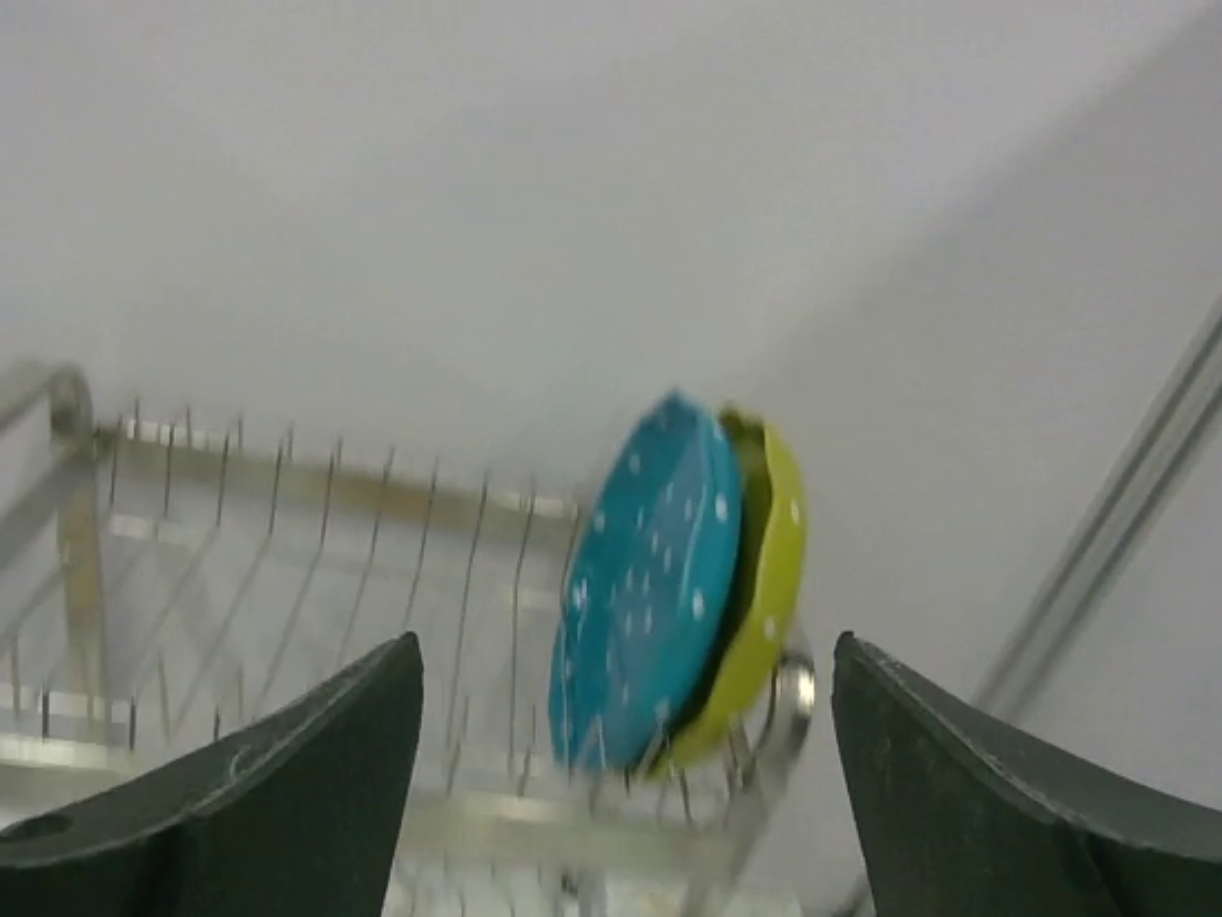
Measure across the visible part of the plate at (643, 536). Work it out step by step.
Actual size ≈ 17.2 cm
Edge pixels: (593, 768), (701, 407)
Size in the image = √((701 − 593)² + (768 − 407)²) = 377 px
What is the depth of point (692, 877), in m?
0.37
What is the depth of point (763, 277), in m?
0.49
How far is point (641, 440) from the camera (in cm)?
49.1
